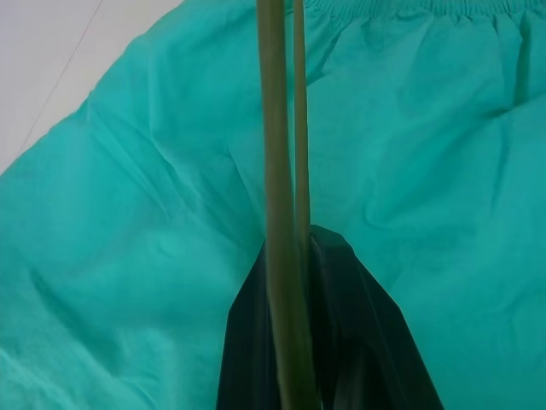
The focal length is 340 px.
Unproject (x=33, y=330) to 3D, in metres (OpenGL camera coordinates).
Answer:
(-0.118, -0.061, -0.165)

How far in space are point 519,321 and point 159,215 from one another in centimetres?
16.1

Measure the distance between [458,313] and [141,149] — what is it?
17.7 centimetres

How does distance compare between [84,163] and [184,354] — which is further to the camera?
[84,163]

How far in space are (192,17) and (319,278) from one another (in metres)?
0.196

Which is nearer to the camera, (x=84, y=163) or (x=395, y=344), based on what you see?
(x=395, y=344)

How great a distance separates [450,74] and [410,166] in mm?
48

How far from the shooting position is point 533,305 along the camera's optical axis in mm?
127

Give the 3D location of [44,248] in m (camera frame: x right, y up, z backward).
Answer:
(-0.127, -0.023, -0.186)

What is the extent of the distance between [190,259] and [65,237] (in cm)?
8.4

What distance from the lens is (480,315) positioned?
0.427 feet

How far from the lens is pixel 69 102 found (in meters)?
0.245

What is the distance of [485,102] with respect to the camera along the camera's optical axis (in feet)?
0.487

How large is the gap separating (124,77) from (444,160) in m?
0.186

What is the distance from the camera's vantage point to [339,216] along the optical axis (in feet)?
0.476

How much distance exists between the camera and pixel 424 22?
0.162m

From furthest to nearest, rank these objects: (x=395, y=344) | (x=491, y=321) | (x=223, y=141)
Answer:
(x=223, y=141)
(x=491, y=321)
(x=395, y=344)

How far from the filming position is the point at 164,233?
0.532 ft

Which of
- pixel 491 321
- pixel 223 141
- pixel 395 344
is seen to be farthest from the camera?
pixel 223 141

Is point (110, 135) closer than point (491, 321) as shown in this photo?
No

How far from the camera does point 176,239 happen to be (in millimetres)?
157

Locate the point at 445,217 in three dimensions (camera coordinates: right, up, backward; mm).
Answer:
(72, -4, -138)

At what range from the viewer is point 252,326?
2.48 inches
